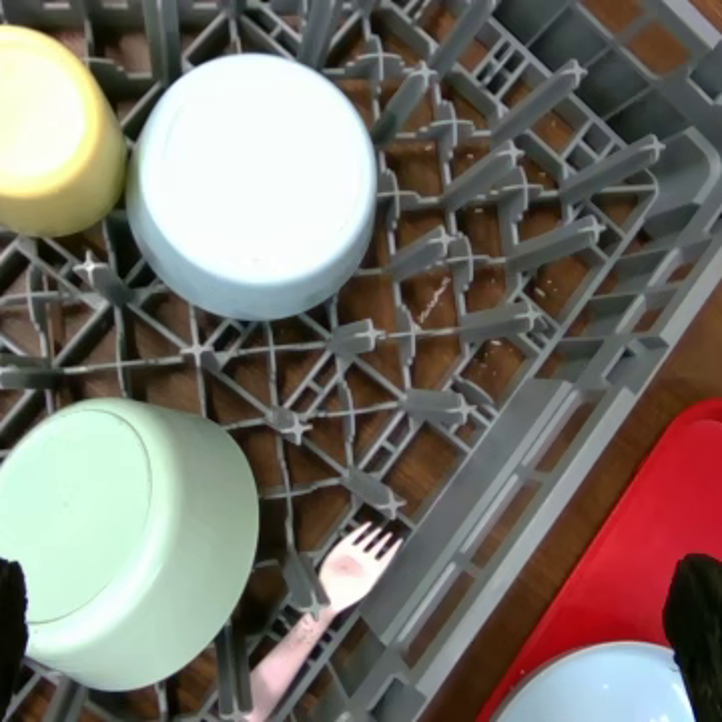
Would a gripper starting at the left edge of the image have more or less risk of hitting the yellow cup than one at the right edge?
more

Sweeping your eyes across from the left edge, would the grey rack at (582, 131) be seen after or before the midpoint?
after

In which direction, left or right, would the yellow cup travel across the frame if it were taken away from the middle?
left

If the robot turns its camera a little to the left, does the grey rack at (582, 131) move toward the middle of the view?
no

